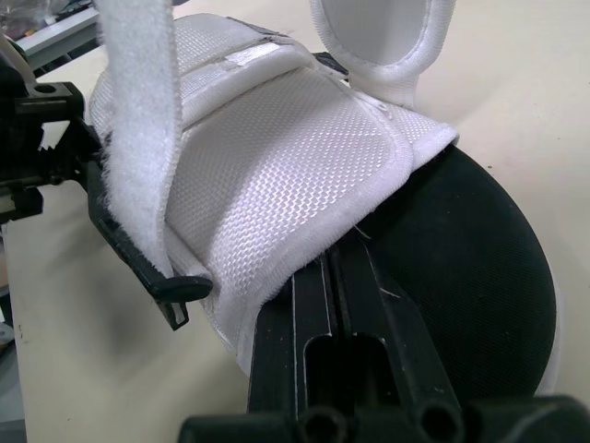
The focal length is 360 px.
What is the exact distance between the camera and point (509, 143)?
5.72 inches

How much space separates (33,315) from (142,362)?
66 millimetres

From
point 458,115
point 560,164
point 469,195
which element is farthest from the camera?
point 458,115

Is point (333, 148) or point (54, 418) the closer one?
point (333, 148)

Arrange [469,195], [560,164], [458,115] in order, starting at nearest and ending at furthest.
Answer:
[469,195]
[560,164]
[458,115]

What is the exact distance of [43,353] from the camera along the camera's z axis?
0.445ft

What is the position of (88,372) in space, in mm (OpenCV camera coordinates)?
(-73, 52, 125)

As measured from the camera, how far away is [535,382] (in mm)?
75

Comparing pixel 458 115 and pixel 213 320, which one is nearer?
pixel 213 320

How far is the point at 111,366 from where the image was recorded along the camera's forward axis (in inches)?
4.91

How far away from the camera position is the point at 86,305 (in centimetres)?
14.8

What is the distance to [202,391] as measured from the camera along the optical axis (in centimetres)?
11.1

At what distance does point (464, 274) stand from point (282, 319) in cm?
5.0

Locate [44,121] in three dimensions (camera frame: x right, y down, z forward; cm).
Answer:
(-10.0, -4.0, 14.1)

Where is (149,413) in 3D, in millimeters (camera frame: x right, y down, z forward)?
(-46, 58, 110)

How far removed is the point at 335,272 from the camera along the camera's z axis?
0.069 meters

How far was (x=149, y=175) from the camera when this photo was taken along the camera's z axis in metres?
0.079

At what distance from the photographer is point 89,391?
0.120 m

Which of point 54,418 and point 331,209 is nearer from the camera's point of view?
point 331,209

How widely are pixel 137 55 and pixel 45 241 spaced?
0.524 ft

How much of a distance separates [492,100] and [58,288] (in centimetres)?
21.4

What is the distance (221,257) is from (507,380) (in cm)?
6.6

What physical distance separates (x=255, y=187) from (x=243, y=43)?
5.2 centimetres
